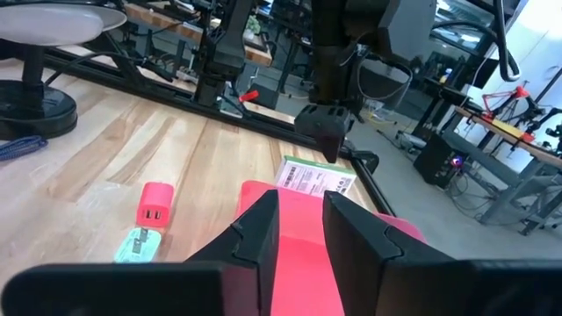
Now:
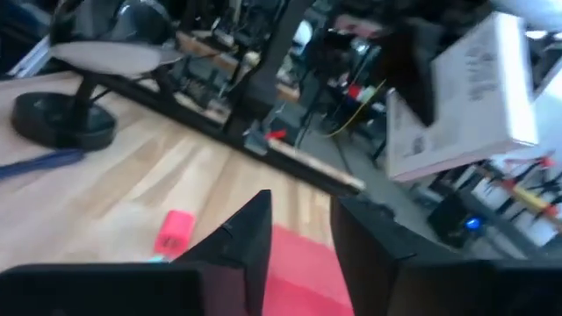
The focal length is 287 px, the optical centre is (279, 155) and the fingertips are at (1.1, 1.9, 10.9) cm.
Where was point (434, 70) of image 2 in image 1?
out of view
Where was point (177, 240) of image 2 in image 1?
[159, 212]
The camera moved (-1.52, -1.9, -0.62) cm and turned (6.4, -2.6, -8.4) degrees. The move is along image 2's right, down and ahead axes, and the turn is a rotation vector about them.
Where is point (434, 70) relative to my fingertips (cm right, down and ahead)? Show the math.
Match in image 1: out of view, so can't triangulate
Estimated depth ≈ 21.6 cm
Right of the camera ≈ 11.8 cm
Down from the camera ≈ -6.5 cm
Offset = (right, down, depth) - fingertips = (11.8, -6.5, 21.6) - (1.1, 1.9, 10.9) = (10.7, -8.4, 10.7) cm
If I closed now, would that point be between the fingertips? no
